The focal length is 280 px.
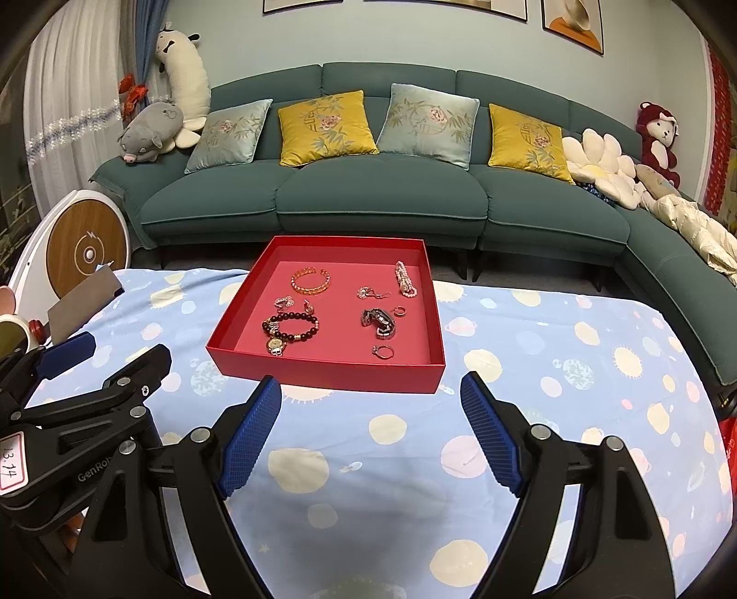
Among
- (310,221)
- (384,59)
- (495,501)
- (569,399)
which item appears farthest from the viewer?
(384,59)

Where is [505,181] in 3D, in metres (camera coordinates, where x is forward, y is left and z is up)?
(0.884, -0.495, 0.427)

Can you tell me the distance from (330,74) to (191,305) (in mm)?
1395

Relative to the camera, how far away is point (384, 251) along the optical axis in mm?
434

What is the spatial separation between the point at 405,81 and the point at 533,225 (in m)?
0.967

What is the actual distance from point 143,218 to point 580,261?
181.7cm

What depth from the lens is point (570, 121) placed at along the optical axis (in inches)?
41.43

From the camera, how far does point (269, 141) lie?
3.803 feet

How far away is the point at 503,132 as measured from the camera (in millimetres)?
1010

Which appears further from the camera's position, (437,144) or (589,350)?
(437,144)

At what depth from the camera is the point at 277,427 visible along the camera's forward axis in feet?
0.786

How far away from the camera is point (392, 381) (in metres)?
0.258

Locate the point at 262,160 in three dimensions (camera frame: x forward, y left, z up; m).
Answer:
(1.158, 0.503, 0.652)

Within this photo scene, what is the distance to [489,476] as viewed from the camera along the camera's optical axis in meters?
0.198

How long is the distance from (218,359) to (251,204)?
755 mm

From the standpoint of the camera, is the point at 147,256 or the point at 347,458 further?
the point at 147,256

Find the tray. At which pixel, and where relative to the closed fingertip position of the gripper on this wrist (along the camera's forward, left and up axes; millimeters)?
(323,371), offset (125, 44, -31)

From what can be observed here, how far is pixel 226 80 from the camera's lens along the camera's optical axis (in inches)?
46.41
